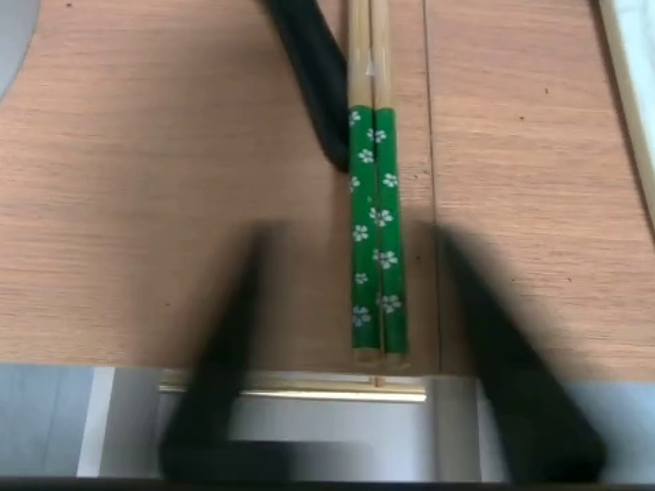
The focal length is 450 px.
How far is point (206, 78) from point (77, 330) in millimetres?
102

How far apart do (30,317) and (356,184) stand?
0.114 metres

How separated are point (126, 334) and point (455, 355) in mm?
107

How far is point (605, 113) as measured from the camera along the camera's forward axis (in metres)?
0.175

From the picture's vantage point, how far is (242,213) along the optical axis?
156 millimetres

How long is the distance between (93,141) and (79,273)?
1.95 inches

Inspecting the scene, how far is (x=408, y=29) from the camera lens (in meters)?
0.185

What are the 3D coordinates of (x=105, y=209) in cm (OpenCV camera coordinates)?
(-7.7, -1.3, 15.3)

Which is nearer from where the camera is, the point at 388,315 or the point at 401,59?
the point at 388,315

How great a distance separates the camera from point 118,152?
160 mm

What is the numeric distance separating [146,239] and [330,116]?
0.077m

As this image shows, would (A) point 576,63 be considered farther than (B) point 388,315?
Yes

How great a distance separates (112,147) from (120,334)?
6.7 centimetres

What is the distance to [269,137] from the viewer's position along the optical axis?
6.50 inches

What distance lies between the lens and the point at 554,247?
16.0cm

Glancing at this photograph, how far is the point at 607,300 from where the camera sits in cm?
15.6

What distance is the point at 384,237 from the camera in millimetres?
131

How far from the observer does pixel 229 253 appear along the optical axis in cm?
15.1

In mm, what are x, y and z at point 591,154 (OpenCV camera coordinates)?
(100, -34, 170)

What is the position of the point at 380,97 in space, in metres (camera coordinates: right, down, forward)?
(0.019, -0.053, 0.160)
